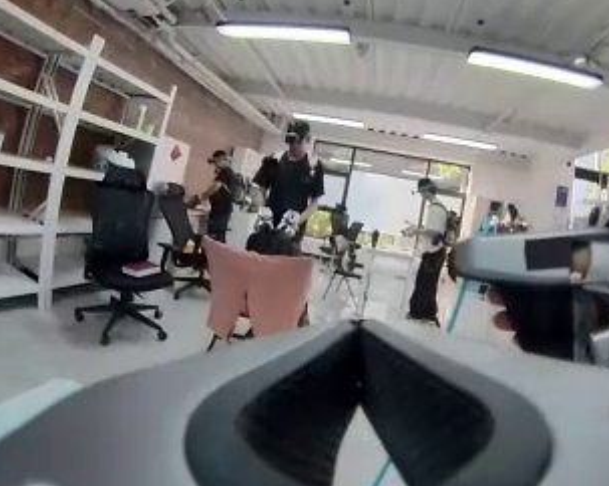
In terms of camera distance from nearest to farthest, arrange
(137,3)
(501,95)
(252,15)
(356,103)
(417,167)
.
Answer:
1. (137,3)
2. (252,15)
3. (501,95)
4. (356,103)
5. (417,167)

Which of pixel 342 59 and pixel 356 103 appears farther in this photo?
pixel 356 103

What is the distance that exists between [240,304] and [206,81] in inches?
127.92

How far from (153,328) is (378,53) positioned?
10.567 ft

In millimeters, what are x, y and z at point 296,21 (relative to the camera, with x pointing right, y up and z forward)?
(-126, 1970, 2265)

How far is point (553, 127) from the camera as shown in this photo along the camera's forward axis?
321.7 cm

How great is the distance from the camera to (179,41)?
10.144 feet

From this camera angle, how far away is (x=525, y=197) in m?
4.610

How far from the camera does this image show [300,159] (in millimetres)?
2024

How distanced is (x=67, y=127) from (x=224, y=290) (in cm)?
154.2

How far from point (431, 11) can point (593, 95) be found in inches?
85.33

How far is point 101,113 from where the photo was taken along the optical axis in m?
2.503

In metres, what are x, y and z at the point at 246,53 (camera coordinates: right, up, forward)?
(-0.795, 2.326, 3.306)

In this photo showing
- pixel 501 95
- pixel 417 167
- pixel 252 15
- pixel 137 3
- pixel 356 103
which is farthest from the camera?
pixel 417 167

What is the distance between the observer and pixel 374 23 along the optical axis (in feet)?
6.853

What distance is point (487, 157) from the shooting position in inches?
181.51

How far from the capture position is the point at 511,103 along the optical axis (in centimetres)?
292.7

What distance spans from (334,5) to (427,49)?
885mm

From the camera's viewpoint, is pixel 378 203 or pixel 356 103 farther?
pixel 378 203

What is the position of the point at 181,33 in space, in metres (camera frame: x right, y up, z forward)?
(-1.562, 2.423, 3.002)

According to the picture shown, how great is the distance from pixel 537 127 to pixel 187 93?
16.260ft

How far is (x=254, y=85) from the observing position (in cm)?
418.9
